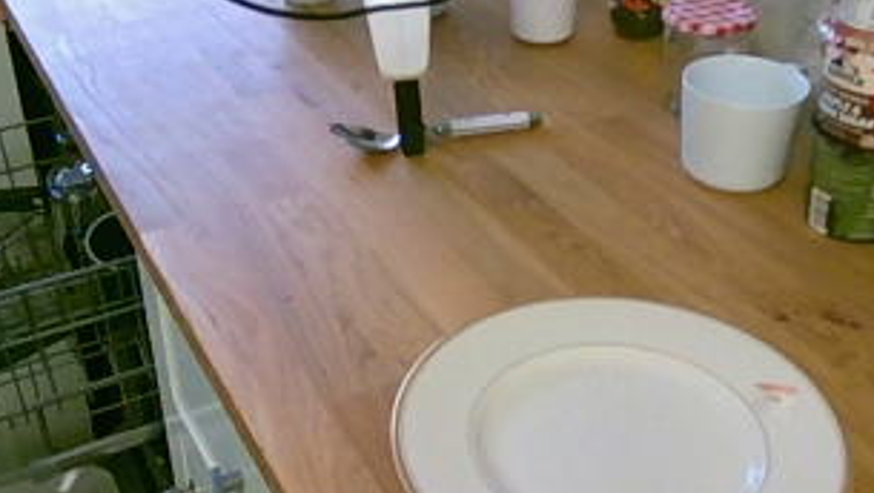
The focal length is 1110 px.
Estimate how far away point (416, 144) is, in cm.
92.9
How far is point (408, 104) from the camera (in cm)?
90.2
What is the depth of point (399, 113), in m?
0.907
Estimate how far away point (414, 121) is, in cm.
91.3
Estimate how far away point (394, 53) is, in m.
0.824
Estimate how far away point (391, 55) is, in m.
0.825
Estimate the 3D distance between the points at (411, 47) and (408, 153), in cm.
13.2
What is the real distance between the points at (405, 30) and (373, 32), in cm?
2.3
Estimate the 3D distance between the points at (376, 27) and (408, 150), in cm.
14.3
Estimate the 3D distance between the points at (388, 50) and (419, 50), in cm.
2.3
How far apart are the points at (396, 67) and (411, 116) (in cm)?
8.5
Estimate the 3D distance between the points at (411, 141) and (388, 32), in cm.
13.1
